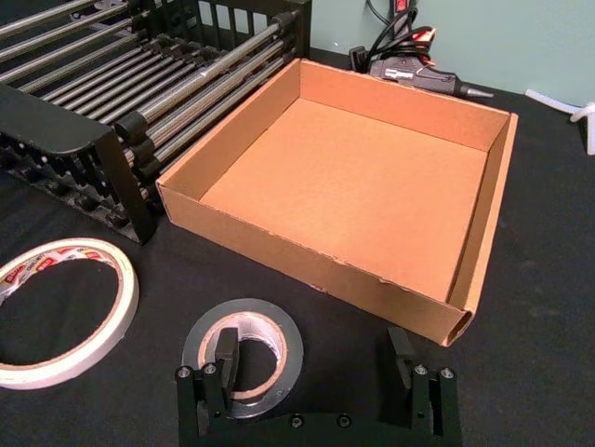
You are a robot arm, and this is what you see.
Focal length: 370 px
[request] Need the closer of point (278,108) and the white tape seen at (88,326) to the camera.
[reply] white tape seen at (88,326)
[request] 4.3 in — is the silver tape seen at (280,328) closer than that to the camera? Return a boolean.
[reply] False
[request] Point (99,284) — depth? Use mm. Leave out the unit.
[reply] 230
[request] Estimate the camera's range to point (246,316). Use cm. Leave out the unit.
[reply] 19.9
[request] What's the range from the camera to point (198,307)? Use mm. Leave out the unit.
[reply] 220
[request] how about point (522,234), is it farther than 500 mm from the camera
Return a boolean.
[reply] False
